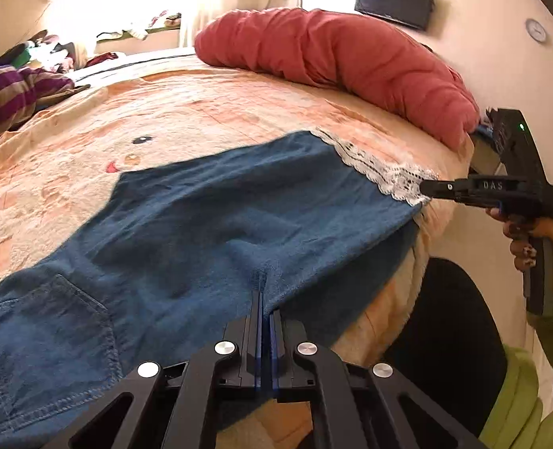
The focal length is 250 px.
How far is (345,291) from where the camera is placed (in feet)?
0.561

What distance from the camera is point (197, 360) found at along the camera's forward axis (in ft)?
0.225

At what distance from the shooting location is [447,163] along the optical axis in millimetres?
452

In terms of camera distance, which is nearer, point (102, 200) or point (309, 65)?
point (102, 200)

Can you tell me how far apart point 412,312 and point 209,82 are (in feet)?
2.312

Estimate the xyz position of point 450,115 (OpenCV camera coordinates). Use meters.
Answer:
(0.495, -0.318, 0.514)

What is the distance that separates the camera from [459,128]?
1.691 feet

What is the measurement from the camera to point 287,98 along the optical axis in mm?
544

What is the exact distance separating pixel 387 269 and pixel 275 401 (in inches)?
5.57

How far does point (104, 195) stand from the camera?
223 mm

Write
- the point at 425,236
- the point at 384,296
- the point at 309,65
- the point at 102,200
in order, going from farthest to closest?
1. the point at 309,65
2. the point at 425,236
3. the point at 102,200
4. the point at 384,296

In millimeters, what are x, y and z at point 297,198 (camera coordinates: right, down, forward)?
(20, -24, 229)

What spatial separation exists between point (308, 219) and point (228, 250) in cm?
7.4

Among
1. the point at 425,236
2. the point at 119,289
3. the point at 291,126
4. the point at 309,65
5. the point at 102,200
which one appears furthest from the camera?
the point at 309,65

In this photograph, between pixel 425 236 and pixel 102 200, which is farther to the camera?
pixel 425 236

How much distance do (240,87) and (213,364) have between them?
664 mm

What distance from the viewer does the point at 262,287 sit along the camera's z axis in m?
0.152

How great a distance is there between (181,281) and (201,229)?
47mm

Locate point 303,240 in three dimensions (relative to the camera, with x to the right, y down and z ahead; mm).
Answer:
(21, 12, 186)

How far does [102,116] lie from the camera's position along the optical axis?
38.5 centimetres

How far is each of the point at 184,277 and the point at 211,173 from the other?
117mm

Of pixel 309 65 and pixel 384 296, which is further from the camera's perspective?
pixel 309 65

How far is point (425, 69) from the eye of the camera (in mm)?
544
